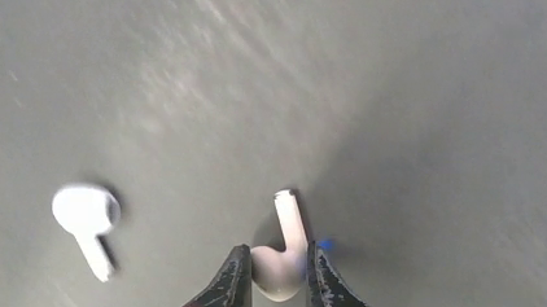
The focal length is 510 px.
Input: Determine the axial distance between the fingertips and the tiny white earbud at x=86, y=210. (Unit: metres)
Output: About 0.019 meters.
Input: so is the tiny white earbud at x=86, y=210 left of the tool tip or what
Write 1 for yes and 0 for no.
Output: 1
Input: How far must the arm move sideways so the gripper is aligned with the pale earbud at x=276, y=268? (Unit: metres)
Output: 0.002 meters to the left or so.
